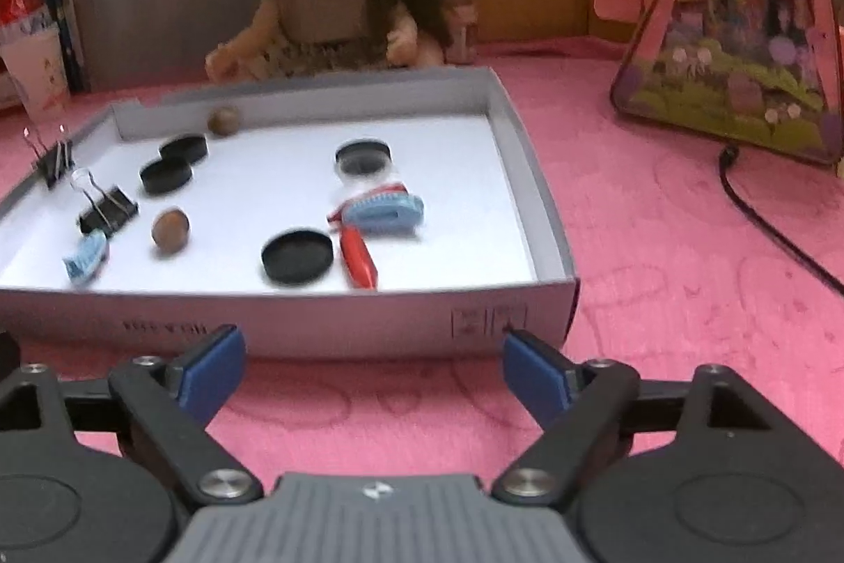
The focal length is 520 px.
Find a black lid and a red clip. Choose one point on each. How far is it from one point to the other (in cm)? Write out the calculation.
Black lid: pixel (296, 256), depth ≈ 23.5 cm
Red clip: pixel (358, 259), depth ≈ 22.4 cm
Gap across the image ≈ 2.9 cm
Depth gap = 23.5 - 22.4 = 1.1 cm
Total distance = √(gap across the image² + depth gap²) = √(2.9² + 1.1²) = 3.1 cm
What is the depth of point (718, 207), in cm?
24.2
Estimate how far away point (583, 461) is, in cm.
6.1
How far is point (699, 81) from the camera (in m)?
0.297
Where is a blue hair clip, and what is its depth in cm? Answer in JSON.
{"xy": [84, 256], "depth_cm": 23.5}
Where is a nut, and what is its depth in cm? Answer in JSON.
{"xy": [171, 228], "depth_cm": 24.8}
